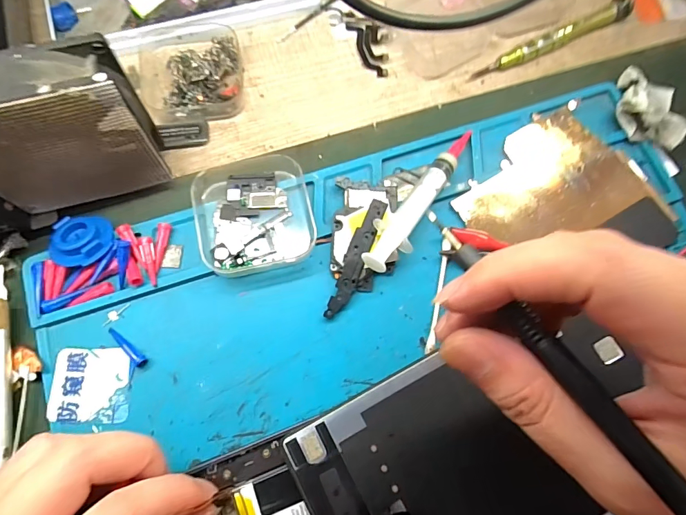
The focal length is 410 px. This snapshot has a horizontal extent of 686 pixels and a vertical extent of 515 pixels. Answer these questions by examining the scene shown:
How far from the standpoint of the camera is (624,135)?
0.861 feet

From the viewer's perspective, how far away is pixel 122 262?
21.7 centimetres

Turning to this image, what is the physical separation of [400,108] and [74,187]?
0.648 ft

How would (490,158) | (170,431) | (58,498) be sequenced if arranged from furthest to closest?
1. (490,158)
2. (170,431)
3. (58,498)

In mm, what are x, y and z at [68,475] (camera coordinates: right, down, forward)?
(-99, 79, 144)

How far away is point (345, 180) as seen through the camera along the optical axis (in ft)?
0.79

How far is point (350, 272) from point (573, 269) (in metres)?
0.13

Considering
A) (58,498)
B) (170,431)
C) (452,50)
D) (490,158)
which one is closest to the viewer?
(58,498)

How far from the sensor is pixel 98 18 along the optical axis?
0.27 m

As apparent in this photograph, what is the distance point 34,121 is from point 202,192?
0.08m

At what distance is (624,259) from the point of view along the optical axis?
10.1 centimetres

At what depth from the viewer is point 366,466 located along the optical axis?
0.20m

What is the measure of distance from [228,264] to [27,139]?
4.09 inches

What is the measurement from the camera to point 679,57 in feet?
0.94

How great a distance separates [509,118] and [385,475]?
8.68 inches

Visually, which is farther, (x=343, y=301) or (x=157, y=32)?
(x=157, y=32)

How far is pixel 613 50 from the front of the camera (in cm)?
29.3

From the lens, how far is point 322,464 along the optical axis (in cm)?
19.4

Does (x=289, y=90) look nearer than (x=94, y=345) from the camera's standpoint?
No

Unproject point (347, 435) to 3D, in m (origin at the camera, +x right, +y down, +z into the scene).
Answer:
(0.002, 0.087, 0.199)

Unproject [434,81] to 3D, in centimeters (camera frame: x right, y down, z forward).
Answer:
(6.1, -11.8, 27.8)

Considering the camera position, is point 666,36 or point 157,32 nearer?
point 157,32

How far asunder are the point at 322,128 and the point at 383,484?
0.674ft
